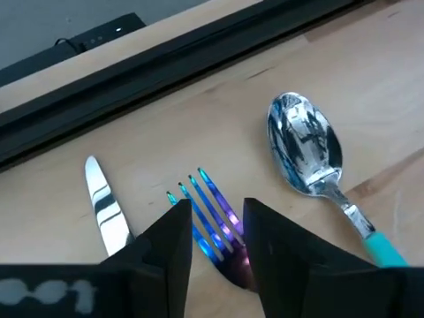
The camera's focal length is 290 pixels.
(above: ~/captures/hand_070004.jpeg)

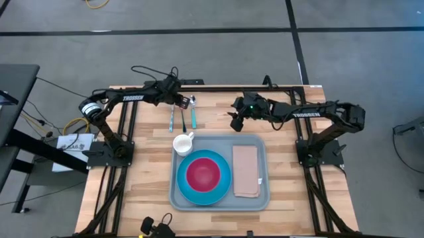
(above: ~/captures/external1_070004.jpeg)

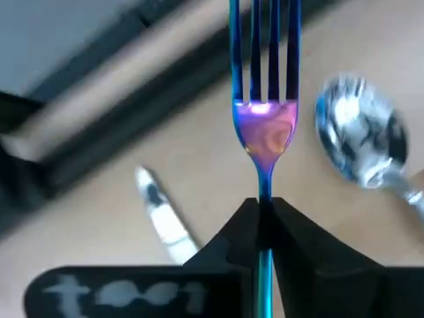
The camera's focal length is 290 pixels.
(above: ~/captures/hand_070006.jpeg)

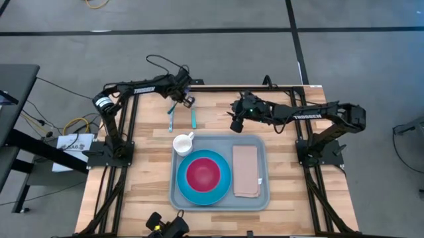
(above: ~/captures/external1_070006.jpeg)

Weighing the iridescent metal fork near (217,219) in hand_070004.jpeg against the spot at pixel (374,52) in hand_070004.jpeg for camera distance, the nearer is the iridescent metal fork near (217,219) in hand_070004.jpeg.
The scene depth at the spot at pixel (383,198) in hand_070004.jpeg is 16 cm.
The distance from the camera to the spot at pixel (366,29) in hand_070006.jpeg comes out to 14 cm.
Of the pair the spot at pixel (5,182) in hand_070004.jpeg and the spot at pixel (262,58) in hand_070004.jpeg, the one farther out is the spot at pixel (262,58) in hand_070004.jpeg.
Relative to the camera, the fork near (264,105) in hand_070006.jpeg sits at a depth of 9 cm.
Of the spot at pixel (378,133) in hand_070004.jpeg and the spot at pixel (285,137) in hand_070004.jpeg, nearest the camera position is the spot at pixel (285,137) in hand_070004.jpeg.
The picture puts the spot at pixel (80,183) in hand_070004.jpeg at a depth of 15 cm.
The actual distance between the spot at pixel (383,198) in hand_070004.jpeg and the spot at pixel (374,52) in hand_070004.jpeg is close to 9 cm.
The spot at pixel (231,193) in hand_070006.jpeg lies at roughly 15 cm from the camera.
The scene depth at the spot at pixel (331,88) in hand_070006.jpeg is 13 cm.
